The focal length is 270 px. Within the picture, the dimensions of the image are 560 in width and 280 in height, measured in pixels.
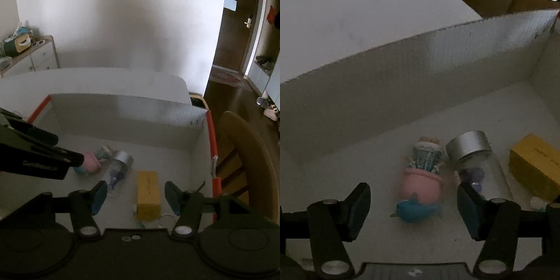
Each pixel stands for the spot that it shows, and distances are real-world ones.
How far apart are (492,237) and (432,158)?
15.5 centimetres

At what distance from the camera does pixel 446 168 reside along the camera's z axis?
0.246 metres

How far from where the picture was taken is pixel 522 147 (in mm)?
226

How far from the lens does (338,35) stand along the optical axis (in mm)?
331

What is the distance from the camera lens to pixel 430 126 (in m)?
0.269

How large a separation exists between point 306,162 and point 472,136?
0.156 meters

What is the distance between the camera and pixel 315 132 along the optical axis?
0.213 meters

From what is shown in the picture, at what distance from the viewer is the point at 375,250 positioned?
211 millimetres

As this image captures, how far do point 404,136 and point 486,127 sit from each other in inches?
3.31

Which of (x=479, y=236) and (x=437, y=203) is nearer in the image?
(x=479, y=236)

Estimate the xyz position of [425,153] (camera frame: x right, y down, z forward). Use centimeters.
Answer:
(0.5, 1.2, 23.1)

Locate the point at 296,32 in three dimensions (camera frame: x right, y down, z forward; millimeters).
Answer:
(-176, -152, 334)

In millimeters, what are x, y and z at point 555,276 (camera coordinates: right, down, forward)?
(33, 34, 54)

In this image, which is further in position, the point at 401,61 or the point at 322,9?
the point at 322,9

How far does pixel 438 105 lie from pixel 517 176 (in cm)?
10.4

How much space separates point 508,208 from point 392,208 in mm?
147

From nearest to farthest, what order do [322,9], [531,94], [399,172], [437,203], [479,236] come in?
[479,236], [437,203], [399,172], [531,94], [322,9]

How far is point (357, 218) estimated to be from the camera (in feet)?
0.374

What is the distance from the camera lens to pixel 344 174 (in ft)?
0.792

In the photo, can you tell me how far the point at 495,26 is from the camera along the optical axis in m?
0.203

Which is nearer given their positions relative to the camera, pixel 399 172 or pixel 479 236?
pixel 479 236

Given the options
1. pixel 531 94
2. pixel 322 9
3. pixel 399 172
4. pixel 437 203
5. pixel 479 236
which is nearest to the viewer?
pixel 479 236

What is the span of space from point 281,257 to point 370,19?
351mm
